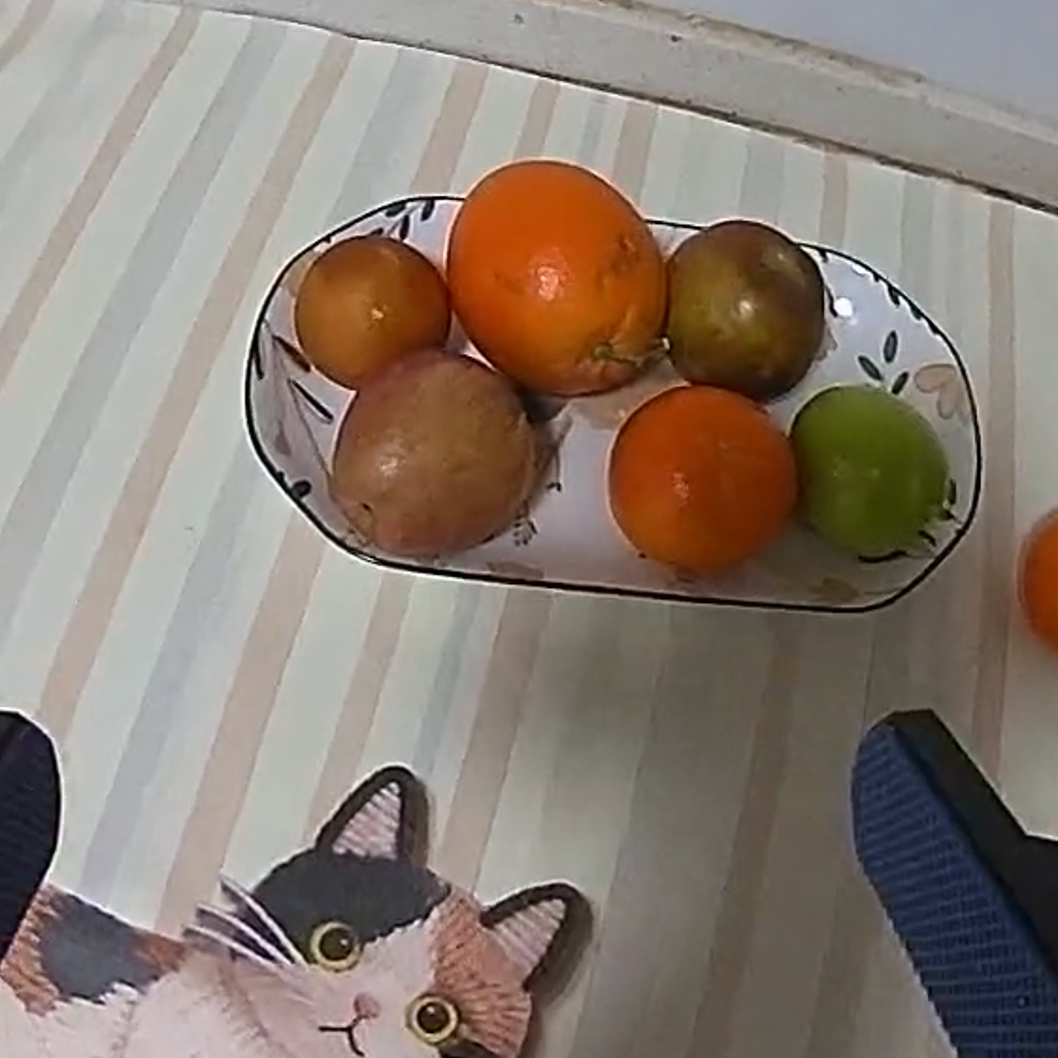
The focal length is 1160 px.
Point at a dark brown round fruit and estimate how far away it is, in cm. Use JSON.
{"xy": [749, 302], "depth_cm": 39.0}
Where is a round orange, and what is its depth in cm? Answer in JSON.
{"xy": [561, 293], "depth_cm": 37.5}
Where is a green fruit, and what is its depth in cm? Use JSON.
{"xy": [876, 479], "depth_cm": 37.2}
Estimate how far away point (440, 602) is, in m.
0.396
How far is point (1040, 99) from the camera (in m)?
0.468
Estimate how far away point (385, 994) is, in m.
0.329
